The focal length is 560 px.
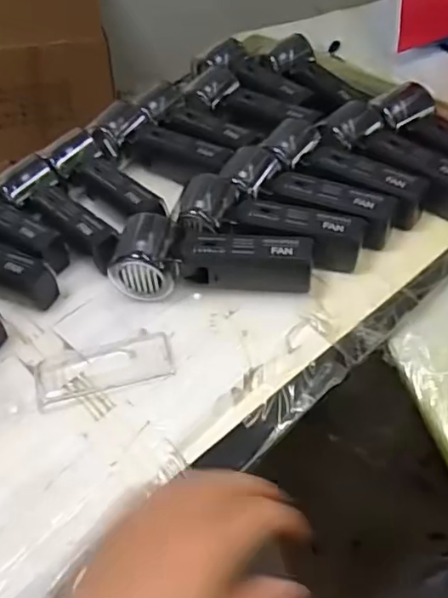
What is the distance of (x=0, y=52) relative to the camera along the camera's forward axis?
54.20 inches

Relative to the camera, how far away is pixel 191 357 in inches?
17.08

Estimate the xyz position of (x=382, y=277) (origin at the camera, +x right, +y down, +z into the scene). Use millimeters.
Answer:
(135, -18, 476)

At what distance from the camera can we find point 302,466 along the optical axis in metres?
1.210

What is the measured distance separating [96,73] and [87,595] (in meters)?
1.411

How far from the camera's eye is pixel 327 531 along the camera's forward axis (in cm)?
117.2

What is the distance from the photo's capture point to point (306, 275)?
0.446m

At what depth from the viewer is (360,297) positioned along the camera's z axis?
18.23 inches

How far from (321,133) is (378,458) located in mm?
806

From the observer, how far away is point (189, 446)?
391 mm

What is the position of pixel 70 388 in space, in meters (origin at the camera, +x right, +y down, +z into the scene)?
(-0.118, 0.069, 0.425)

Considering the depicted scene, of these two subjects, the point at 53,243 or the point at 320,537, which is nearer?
the point at 53,243

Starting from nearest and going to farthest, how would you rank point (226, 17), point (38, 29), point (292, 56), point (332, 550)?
point (292, 56), point (332, 550), point (38, 29), point (226, 17)

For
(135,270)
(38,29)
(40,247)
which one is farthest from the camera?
(38,29)

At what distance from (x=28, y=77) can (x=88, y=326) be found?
1.197 metres

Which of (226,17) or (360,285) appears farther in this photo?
(226,17)

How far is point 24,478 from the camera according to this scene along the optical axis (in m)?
0.382

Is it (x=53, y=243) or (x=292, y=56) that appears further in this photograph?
(x=292, y=56)

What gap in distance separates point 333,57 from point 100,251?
0.458 meters

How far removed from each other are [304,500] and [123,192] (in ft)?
2.943

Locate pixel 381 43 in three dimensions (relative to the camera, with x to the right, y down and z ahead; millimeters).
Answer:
(211, -342, 754)

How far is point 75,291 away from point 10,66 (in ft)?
3.786

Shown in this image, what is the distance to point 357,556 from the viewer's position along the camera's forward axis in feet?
3.691
